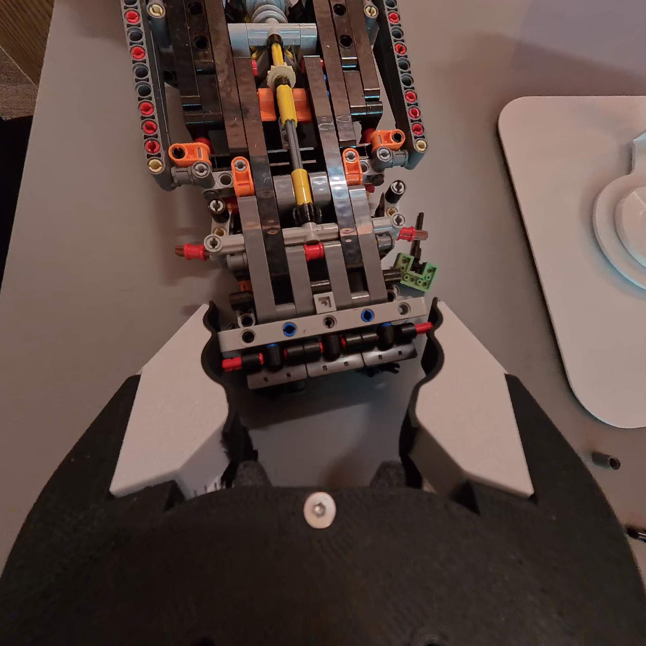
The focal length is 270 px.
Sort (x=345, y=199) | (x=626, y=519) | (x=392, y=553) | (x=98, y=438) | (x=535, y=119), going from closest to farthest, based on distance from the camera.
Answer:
(x=392, y=553), (x=98, y=438), (x=345, y=199), (x=626, y=519), (x=535, y=119)

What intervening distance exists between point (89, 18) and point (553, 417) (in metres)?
0.389

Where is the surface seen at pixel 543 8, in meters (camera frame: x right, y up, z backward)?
(0.181, 0.258, -0.222)

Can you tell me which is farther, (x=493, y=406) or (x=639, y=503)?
(x=639, y=503)

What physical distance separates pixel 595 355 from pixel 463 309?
8.0 centimetres

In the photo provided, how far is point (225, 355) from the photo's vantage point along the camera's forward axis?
109 millimetres

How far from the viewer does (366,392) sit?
0.147 m

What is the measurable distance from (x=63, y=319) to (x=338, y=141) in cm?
16.5

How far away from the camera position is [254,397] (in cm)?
14.2

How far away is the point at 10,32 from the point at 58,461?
0.682 meters

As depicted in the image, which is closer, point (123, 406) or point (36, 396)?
point (123, 406)

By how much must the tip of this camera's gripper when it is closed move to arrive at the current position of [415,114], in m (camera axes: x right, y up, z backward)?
(0.042, 0.082, 0.027)

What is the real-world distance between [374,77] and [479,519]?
16.3cm

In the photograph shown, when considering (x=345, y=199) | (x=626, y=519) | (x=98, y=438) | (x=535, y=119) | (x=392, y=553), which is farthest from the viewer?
(x=535, y=119)

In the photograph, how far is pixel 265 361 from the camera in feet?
0.364

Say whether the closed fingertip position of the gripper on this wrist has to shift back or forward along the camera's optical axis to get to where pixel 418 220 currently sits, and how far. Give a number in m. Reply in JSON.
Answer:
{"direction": "forward", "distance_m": 0.019}

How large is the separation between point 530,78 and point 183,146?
26.0 centimetres

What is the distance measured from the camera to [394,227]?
0.121m

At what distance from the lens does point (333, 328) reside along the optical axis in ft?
0.355

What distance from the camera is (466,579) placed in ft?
0.137

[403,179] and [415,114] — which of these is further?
[403,179]

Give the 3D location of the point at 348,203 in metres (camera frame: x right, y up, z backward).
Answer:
(0.011, 0.051, -0.117)

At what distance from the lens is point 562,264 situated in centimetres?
16.9

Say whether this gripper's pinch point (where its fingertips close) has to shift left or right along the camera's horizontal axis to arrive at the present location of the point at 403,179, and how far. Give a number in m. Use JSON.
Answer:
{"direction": "right", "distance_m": 0.052}

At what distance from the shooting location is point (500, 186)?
18.3cm

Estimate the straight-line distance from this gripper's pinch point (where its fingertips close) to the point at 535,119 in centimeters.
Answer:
20.2

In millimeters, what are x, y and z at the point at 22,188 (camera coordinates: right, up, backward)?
(-172, 77, -155)
